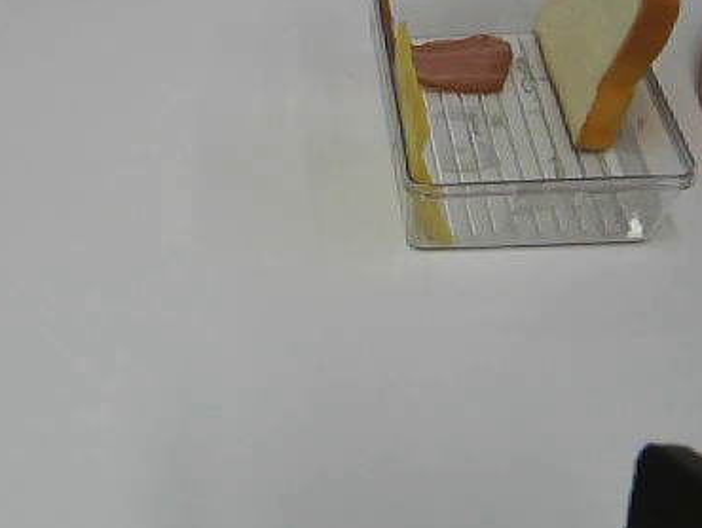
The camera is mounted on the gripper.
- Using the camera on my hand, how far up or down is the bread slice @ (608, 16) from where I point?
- Up by 2.3 centimeters.
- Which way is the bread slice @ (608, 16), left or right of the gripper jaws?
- Right.
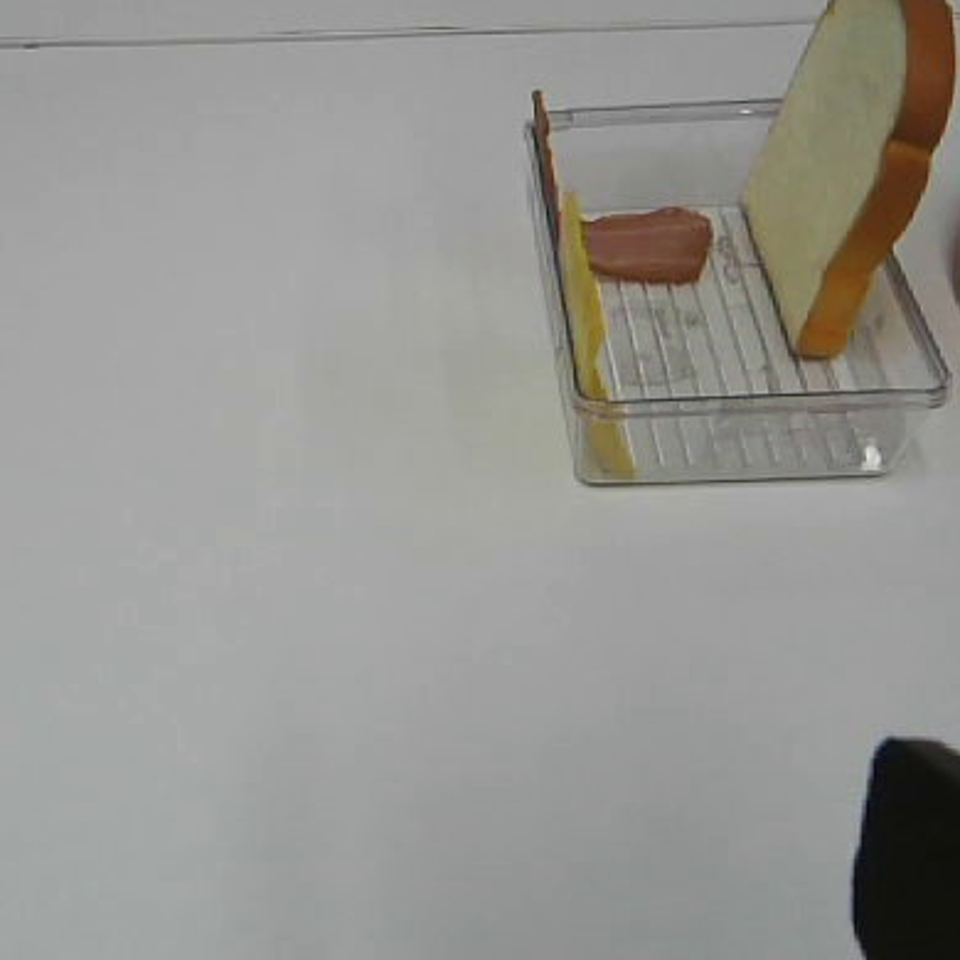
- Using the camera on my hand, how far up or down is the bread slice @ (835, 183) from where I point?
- Up by 2.3 centimeters.
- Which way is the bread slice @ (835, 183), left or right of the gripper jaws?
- Right.
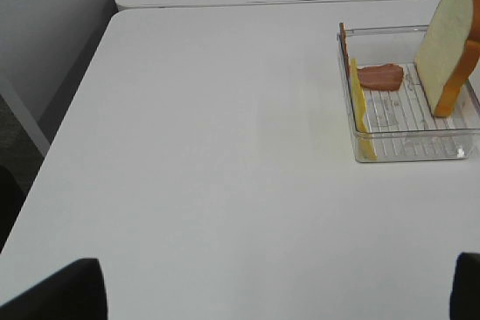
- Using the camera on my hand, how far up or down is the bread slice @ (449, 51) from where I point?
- Up by 2.8 centimeters.
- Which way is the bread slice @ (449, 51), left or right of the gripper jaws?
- Right.
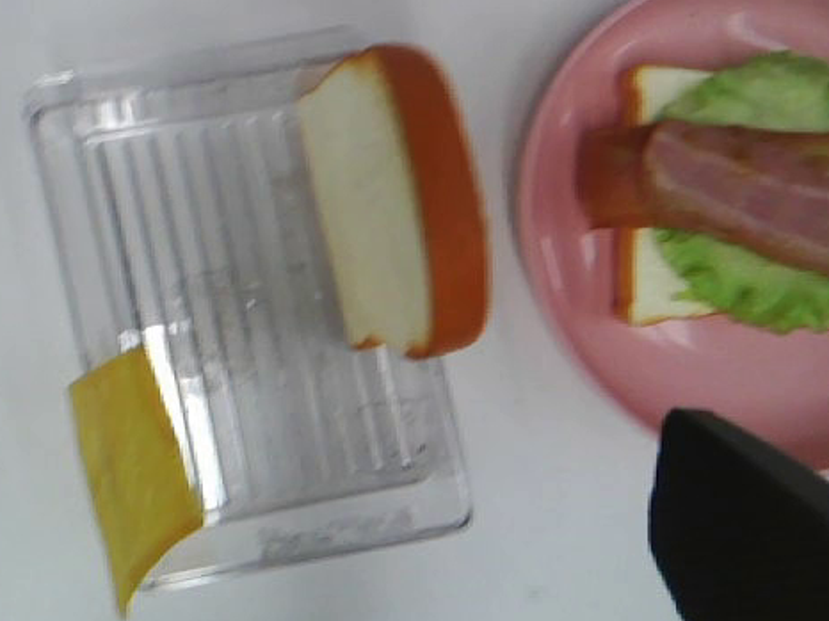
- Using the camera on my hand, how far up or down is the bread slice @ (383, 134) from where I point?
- Up by 1.3 centimeters.
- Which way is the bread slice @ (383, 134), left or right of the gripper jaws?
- Right.
